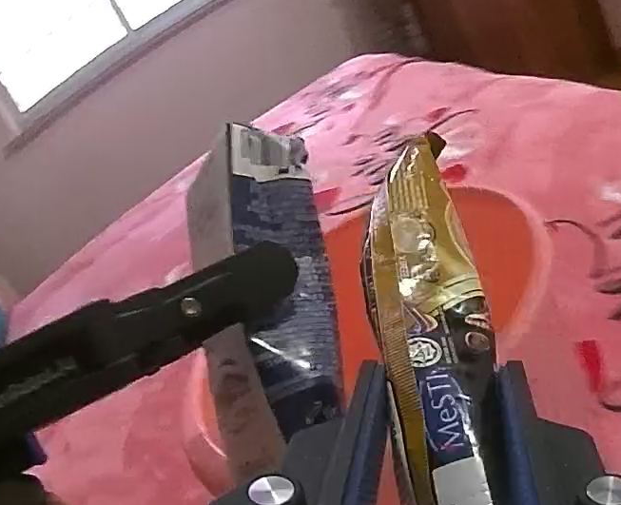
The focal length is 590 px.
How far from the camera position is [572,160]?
0.700 metres

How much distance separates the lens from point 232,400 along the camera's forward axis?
0.184 metres

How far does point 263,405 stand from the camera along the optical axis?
16.8 cm

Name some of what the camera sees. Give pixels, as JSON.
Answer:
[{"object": "orange bin", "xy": [531, 269]}]

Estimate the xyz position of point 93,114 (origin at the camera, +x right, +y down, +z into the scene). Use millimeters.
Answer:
(-1032, -613, 2545)

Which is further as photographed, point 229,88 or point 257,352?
point 229,88

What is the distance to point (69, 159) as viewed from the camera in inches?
101.37

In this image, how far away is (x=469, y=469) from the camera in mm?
94

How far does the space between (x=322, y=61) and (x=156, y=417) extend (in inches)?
89.08

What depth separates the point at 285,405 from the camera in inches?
6.53

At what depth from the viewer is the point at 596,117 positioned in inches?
29.15

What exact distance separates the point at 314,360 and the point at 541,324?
0.367ft

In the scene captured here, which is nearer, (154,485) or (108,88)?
(154,485)

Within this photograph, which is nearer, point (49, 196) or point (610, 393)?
point (610, 393)

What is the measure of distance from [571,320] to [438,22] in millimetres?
2130

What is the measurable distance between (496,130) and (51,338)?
845 mm

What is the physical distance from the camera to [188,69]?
2591mm

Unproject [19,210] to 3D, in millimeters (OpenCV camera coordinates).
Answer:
(-1427, -183, 2584)
